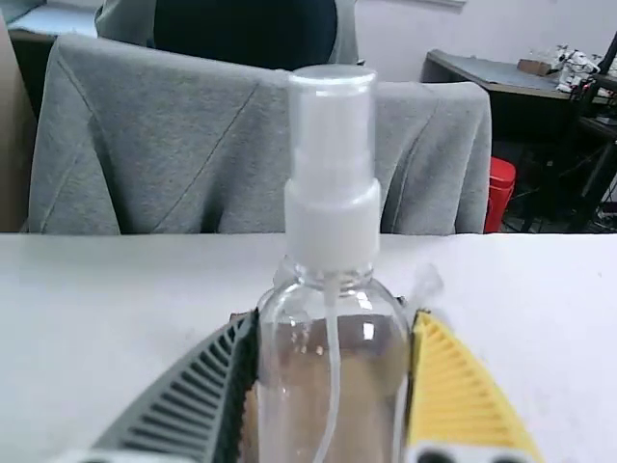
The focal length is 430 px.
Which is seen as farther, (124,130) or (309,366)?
(124,130)

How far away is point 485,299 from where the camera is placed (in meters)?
0.44

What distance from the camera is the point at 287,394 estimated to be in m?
0.11

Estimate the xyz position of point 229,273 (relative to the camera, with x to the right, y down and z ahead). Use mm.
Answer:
(-84, 42, 457)

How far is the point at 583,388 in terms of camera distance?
356 mm

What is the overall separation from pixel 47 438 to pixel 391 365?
0.29 m

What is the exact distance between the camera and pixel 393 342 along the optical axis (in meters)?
0.11

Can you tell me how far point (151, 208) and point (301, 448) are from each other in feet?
1.38

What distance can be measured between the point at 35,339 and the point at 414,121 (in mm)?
417

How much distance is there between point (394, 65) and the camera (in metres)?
2.23

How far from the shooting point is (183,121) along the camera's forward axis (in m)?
0.42

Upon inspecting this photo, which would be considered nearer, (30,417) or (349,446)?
(349,446)

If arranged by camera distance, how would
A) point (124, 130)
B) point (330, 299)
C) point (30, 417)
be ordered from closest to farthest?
point (330, 299) → point (30, 417) → point (124, 130)

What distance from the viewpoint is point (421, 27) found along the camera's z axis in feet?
7.05

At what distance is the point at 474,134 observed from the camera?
19.73 inches

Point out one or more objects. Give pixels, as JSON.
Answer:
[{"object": "clear bottle", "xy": [334, 380]}]

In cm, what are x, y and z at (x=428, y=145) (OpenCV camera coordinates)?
(13.5, -10.0, 49.7)

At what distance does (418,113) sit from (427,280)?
18.0cm
